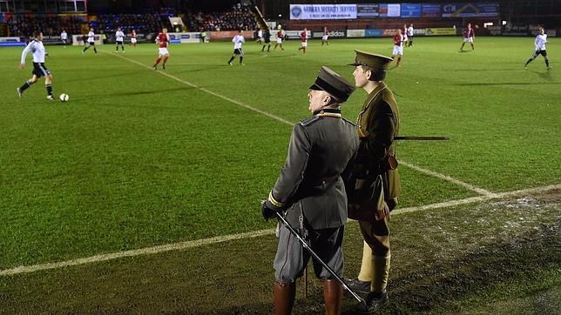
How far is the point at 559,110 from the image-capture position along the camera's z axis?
1370cm

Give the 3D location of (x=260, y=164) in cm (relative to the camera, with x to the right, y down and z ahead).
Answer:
(-36, 13, 885)

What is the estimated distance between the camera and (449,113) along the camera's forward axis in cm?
1347

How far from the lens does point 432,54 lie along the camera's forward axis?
34.1 m

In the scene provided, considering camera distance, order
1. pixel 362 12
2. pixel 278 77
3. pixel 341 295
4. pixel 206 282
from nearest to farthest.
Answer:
pixel 341 295 → pixel 206 282 → pixel 278 77 → pixel 362 12

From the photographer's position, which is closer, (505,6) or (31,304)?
(31,304)

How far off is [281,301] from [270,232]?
235 centimetres

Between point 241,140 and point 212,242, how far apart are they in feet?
16.9

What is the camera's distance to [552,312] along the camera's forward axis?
4.22 meters

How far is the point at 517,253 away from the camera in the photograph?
539cm

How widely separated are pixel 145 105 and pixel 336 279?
12515mm

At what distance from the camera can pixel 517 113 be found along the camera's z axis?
13.2 m

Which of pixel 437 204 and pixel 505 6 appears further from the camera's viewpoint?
pixel 505 6

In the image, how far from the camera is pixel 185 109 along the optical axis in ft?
47.6

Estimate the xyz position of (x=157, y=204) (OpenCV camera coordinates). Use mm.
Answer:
(-1706, 645, 6996)

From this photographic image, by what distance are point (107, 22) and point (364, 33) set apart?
29912 mm

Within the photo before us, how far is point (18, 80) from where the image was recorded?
21.7m

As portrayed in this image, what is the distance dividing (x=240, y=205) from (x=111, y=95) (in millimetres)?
11984

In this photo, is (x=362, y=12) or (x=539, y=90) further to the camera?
(x=362, y=12)

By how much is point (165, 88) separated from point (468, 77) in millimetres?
12346

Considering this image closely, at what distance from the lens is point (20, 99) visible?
16.7 m

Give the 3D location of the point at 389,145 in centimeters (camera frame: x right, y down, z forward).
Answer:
(90, -10, 418)

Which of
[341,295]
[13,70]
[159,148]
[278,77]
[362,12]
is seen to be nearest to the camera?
[341,295]
